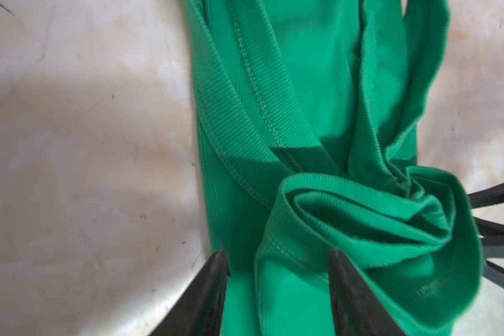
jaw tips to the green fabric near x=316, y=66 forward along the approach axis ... 7.9 cm
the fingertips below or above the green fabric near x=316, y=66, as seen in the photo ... below
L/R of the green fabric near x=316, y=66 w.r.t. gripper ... right
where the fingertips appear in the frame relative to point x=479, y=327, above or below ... above
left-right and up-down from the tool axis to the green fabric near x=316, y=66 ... 2.6 cm right, 6.0 cm up
